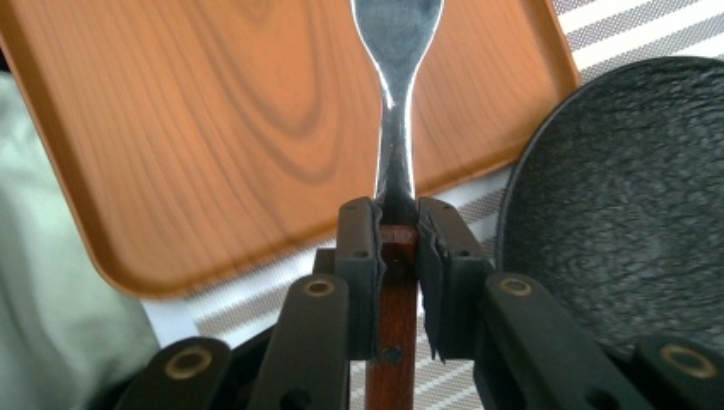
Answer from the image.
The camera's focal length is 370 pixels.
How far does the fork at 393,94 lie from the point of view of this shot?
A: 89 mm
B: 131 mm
A
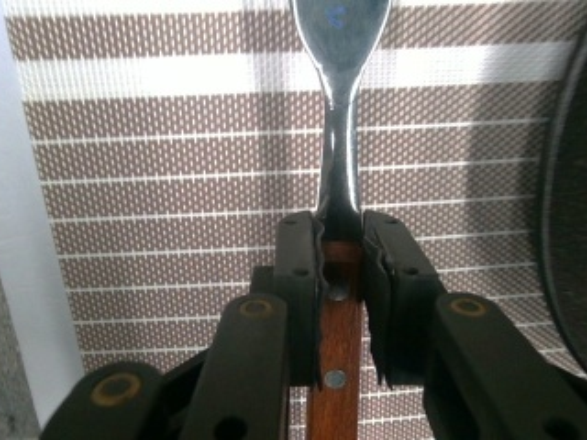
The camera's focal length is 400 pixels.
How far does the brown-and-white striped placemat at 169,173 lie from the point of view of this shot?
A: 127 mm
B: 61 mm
A
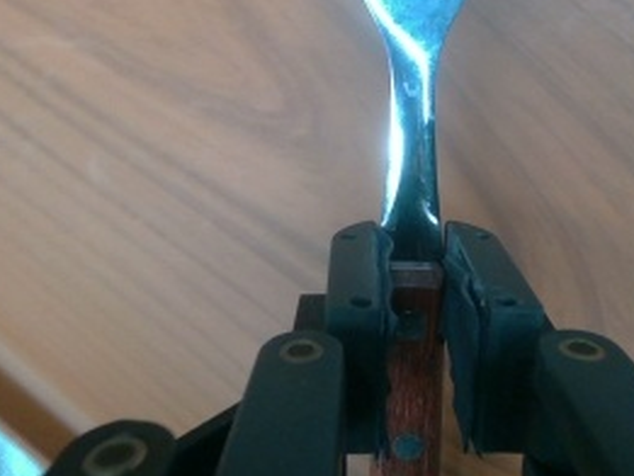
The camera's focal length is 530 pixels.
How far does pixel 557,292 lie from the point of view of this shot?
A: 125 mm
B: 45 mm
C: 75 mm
A
